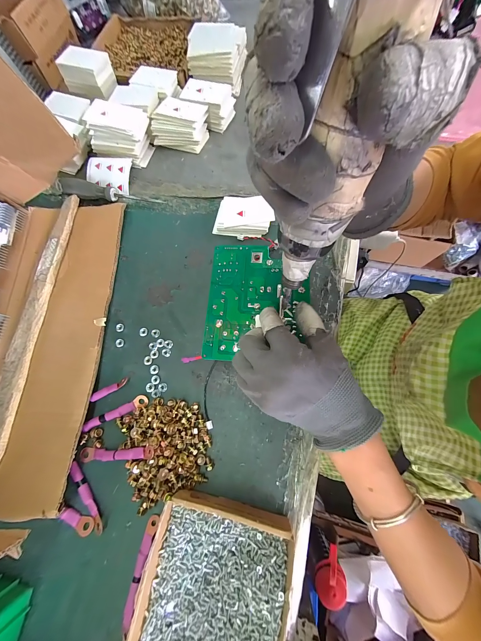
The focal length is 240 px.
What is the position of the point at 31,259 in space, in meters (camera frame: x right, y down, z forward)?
(-0.358, -0.105, 0.406)

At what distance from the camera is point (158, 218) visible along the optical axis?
0.415m

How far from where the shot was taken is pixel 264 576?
0.793ft

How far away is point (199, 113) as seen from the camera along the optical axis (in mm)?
424

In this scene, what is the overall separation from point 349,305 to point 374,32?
463mm

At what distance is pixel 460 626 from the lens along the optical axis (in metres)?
0.179

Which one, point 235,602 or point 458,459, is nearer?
point 458,459

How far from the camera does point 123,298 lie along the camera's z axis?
376mm

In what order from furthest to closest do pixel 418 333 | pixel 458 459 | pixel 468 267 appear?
pixel 468 267 > pixel 418 333 > pixel 458 459

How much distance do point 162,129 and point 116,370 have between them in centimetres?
43.3

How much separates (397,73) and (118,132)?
48.5cm

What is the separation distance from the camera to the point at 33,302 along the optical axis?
36.7 centimetres

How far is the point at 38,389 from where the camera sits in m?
0.330

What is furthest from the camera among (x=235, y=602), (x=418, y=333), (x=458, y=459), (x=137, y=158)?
(x=137, y=158)

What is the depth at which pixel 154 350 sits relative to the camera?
344 mm

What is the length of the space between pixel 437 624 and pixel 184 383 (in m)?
0.314

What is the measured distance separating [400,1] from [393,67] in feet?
0.061

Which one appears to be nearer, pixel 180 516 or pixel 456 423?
pixel 456 423

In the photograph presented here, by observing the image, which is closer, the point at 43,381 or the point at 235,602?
the point at 235,602

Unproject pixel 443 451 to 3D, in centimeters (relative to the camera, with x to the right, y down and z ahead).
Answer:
(20.5, 13.3, 24.1)

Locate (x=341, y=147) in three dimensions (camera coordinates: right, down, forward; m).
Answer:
(0.042, -0.072, 0.098)

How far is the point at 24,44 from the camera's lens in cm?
45.7
